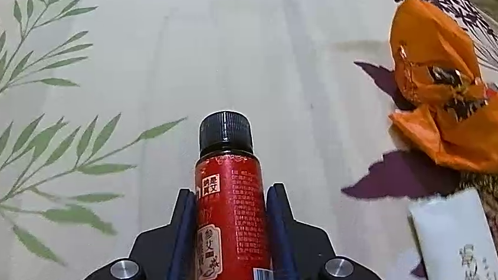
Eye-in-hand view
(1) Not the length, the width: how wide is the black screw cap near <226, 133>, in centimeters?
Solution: 1.8 centimeters
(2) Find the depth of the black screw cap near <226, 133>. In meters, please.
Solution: 0.126 meters
